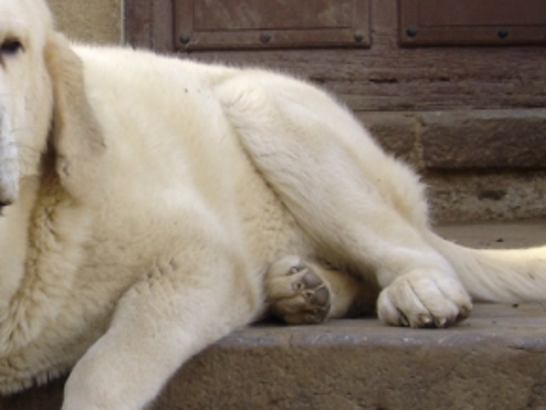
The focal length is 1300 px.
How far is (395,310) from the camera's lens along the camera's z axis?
306 cm

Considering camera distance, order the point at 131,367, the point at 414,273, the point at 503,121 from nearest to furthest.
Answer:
1. the point at 131,367
2. the point at 414,273
3. the point at 503,121

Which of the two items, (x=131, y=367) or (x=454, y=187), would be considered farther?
(x=454, y=187)

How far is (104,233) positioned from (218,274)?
11.1 inches

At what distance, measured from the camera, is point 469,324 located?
3.02m

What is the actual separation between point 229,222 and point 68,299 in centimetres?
65

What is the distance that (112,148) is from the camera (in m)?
3.06

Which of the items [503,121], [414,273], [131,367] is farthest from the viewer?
[503,121]

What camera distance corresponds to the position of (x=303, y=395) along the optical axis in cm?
274

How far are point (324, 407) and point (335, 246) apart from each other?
0.86 m

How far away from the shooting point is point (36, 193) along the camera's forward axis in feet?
9.36

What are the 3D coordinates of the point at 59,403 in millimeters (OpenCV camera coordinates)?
(-458, 426, 2767)

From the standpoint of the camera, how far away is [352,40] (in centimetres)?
528

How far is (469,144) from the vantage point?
4.84 metres

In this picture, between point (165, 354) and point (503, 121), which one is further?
point (503, 121)

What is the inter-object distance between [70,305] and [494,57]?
293 centimetres

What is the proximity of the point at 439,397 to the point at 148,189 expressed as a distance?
2.76ft

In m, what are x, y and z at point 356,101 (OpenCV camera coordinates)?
(0.33, -0.41, 5.25)

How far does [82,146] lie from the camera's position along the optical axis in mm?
2844

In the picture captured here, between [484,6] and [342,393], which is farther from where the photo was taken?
[484,6]

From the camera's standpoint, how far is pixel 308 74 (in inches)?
208

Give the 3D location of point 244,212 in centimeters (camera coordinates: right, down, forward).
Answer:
(-8, 2, 350)

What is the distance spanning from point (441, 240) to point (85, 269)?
120cm
